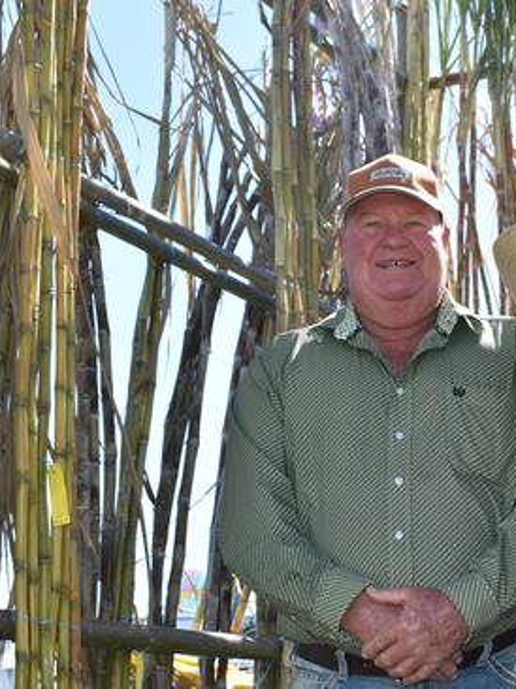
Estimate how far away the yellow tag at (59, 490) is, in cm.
229.9
